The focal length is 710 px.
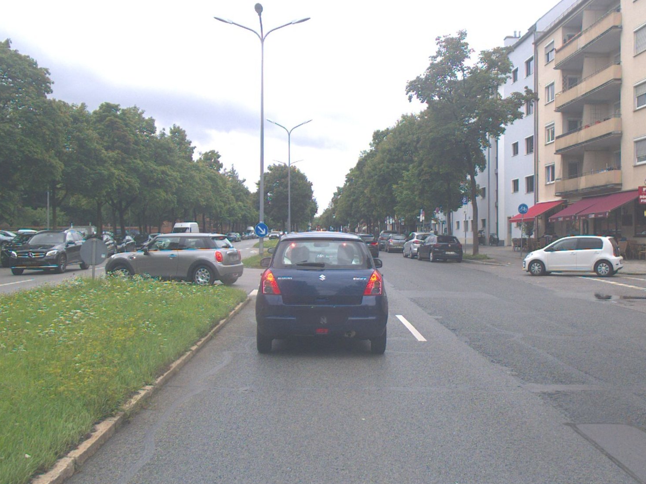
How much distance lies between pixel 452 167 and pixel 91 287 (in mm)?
29484

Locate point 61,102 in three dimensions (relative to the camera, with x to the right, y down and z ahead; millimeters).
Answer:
(-14234, -7231, 38924)

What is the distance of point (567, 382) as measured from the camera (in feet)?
24.1

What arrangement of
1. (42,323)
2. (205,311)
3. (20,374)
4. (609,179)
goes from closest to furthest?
(20,374), (42,323), (205,311), (609,179)

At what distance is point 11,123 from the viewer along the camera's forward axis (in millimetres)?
35369

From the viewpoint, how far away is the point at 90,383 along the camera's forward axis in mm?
5589

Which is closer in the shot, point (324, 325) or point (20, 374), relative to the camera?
point (20, 374)

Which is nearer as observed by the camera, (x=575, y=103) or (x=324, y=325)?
(x=324, y=325)

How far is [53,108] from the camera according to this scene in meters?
36.4

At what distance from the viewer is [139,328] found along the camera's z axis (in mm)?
8742

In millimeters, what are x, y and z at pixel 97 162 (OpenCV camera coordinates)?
(-14749, -4946, 46702)

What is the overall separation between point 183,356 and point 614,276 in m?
20.8

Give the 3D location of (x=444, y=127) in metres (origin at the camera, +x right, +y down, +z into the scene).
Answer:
(6.50, -5.85, 37.46)

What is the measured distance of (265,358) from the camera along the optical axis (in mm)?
8609

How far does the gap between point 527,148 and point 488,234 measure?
12713 mm

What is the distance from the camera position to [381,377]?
7.58 meters

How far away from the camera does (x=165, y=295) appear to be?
12.7m

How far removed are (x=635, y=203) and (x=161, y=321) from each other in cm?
3300

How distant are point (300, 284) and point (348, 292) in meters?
0.60

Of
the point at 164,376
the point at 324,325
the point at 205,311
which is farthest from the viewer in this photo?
the point at 205,311

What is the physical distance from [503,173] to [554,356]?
55.3 meters

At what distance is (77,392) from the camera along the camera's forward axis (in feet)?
17.6

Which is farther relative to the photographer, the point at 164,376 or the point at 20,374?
the point at 164,376
